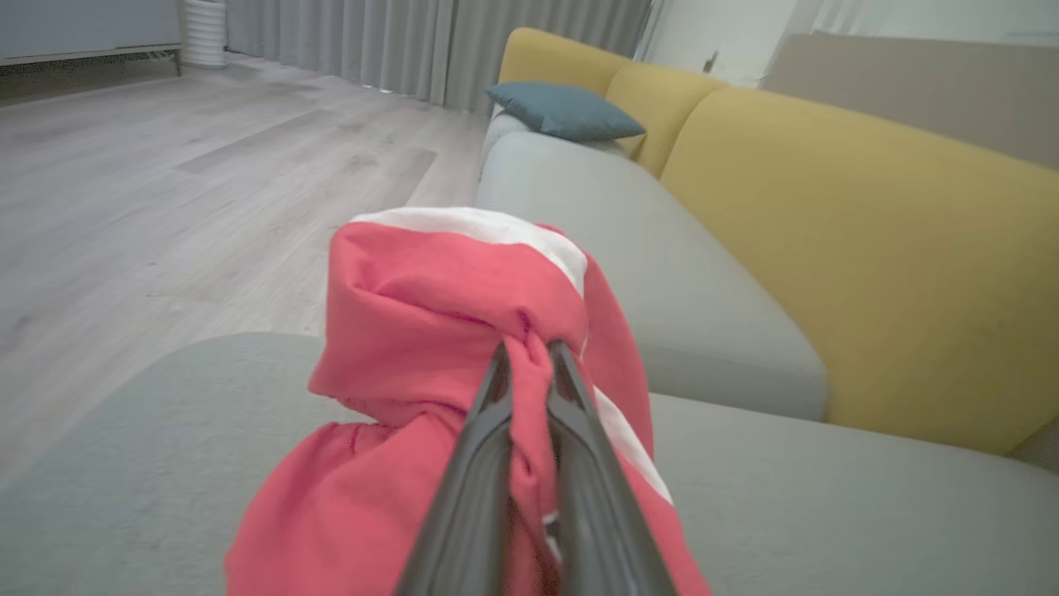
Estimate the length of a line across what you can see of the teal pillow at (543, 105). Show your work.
True span ≈ 65.2 cm
Edges: (485, 91), (644, 131)
Apparent span = √((644 − 485)² + (131 − 91)²) = 164 px
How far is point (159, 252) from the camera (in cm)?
91.6
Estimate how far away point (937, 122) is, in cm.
85.6
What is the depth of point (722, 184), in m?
1.06
